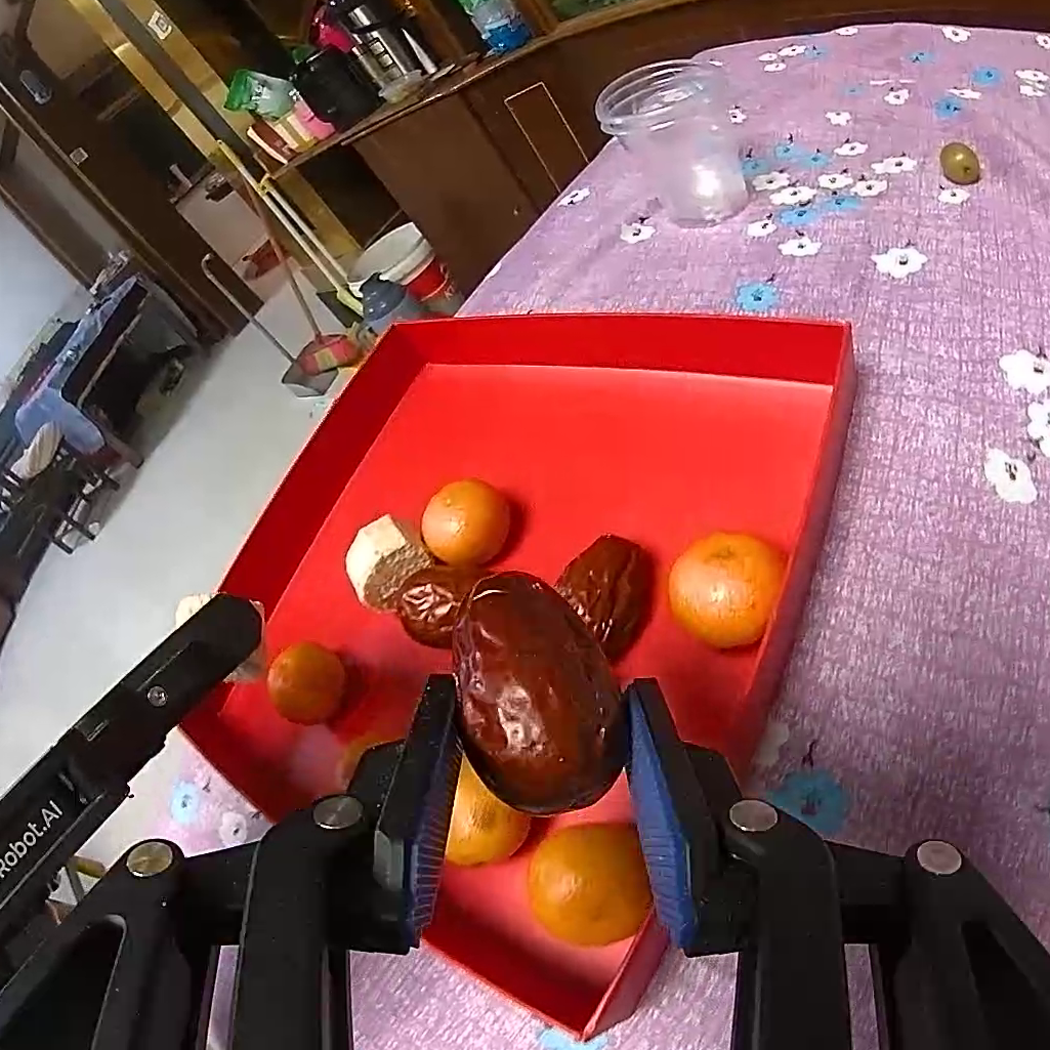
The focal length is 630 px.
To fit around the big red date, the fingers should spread 1.1 inches.
